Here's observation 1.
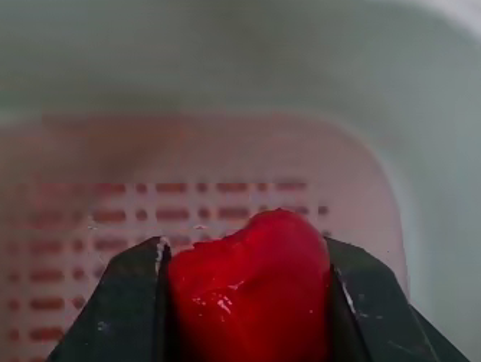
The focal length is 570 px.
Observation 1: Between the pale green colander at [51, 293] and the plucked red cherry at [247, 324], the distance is ninety-one millimetres.
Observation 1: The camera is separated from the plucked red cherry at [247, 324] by seventy millimetres.
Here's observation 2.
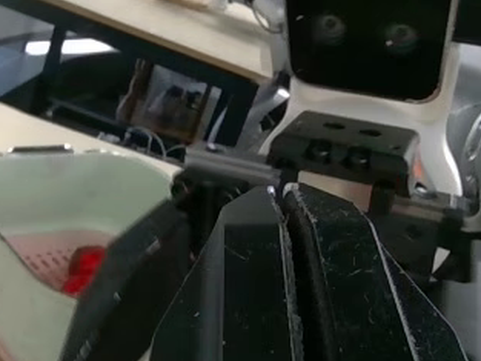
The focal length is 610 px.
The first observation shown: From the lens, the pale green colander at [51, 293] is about one hundred forty-five millimetres away.
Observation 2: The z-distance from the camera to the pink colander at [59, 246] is four hundred two millimetres.
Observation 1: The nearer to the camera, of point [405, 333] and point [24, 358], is point [405, 333].
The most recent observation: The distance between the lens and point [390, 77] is one hundred fifty-three millimetres.
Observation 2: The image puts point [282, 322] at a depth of sixty-three millimetres.
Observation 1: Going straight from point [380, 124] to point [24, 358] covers one hundred eighteen millimetres.
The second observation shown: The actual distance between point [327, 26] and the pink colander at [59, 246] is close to three hundred two millimetres.
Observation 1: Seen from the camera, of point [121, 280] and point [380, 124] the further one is point [380, 124].
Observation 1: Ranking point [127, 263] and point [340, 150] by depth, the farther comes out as point [340, 150].
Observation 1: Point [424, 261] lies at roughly one hundred sixty millimetres from the camera.
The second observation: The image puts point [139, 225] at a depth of one hundred fifty millimetres.
